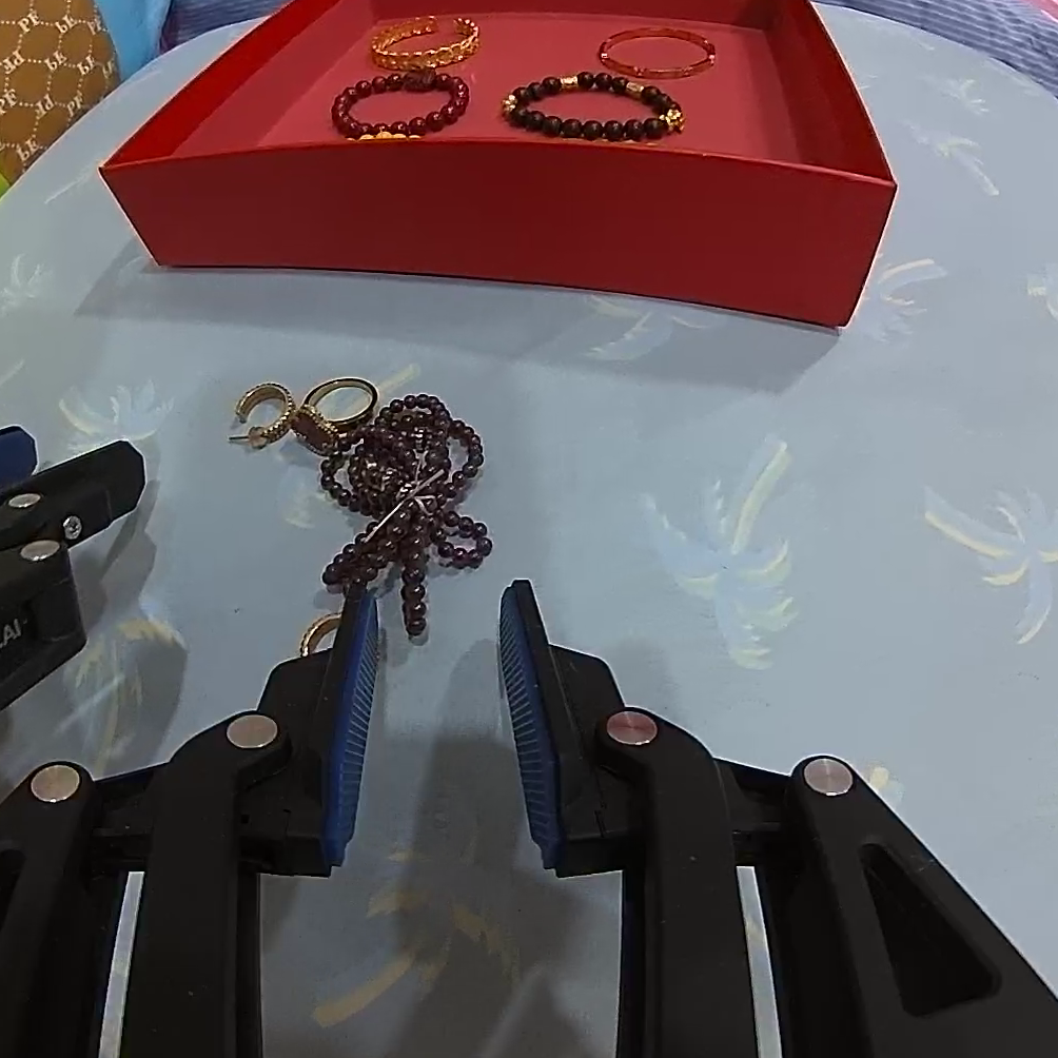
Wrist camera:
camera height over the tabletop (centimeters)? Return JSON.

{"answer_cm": 13.6}

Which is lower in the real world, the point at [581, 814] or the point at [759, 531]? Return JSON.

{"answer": "point at [759, 531]"}

